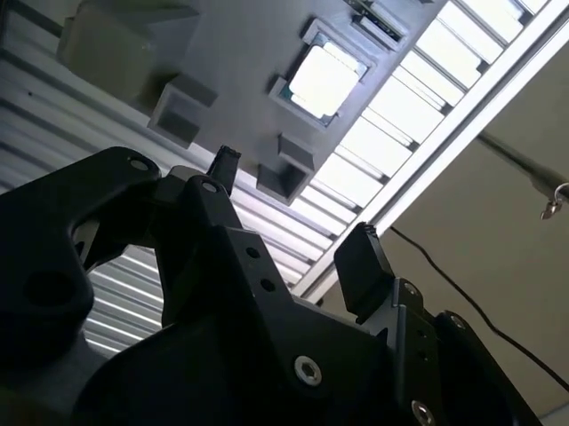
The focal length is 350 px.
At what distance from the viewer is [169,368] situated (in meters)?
0.060

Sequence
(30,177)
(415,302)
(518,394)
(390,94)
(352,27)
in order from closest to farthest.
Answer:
(518,394) → (415,302) → (352,27) → (390,94) → (30,177)

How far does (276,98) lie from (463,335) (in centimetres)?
21.9

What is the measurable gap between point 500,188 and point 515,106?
0.972 feet

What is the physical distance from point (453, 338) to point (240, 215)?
26.7 centimetres

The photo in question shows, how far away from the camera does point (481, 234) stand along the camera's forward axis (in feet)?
4.528

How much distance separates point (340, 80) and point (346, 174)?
93mm

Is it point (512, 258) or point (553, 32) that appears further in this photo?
point (512, 258)

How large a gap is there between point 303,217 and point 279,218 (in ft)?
0.079

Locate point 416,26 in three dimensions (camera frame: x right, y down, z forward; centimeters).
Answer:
(9.7, -13.7, 25.5)

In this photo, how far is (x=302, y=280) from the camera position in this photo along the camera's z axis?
39.4cm

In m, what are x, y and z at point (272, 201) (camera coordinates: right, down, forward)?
(-0.011, -0.010, 0.343)

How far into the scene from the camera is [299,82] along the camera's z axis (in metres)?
0.264

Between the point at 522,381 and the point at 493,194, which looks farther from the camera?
the point at 522,381

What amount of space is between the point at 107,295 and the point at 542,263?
167.3 cm

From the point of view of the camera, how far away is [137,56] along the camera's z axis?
0.140 metres

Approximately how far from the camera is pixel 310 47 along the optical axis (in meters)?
0.255

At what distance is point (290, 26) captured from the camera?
0.841ft

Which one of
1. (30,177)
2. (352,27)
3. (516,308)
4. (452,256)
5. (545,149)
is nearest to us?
(352,27)

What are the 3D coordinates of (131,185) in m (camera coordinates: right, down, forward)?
(-0.040, -0.007, 0.091)

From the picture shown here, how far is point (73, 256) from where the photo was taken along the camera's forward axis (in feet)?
0.210

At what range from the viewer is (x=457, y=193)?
1282 mm

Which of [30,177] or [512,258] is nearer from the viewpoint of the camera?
[30,177]
